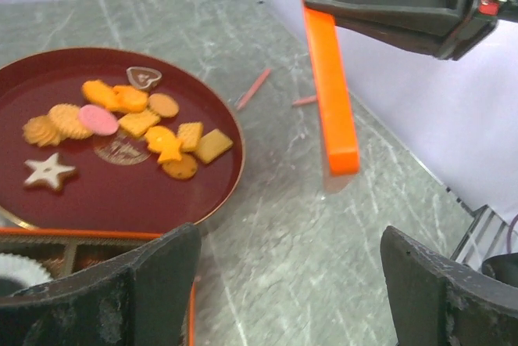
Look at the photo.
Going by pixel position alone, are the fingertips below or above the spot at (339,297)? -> In the photo, the fingertips are above the spot at (339,297).
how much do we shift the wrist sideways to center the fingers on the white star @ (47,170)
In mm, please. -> Probably 271 millimeters left.
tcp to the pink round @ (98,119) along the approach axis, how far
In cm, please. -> Close to 24.2 centimeters.
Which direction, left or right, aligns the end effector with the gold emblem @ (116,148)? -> Left, that's it.
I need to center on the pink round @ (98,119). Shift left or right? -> Confirmed: left.
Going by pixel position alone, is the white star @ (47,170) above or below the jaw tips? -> In the frame, the white star @ (47,170) is above the jaw tips.
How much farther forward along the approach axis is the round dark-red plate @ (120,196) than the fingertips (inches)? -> Around 6.2 inches forward.
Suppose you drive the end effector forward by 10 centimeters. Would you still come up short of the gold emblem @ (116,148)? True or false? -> True.
